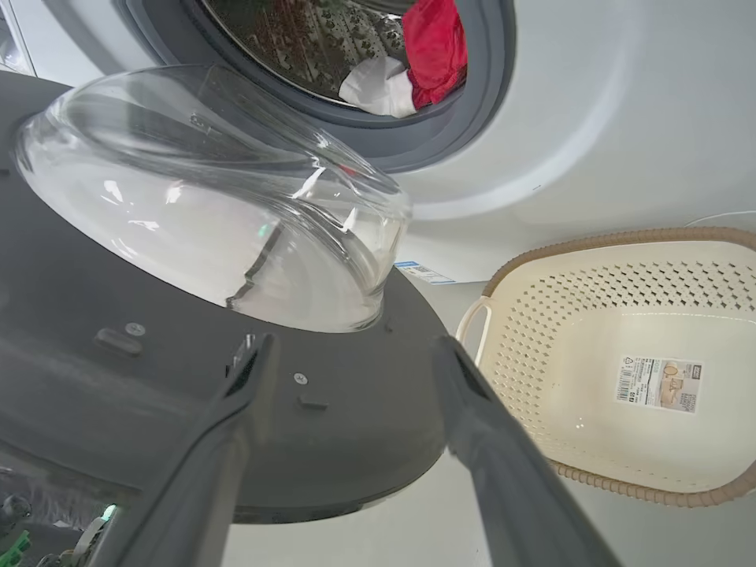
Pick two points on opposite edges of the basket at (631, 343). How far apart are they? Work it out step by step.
Actual size ≈ 23.6 cm
Opposite edges: (631, 232), (631, 496)
Size in pixels = 496 - 232 = 264 px
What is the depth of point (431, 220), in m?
0.50
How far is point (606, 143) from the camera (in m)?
0.28
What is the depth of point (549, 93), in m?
0.28
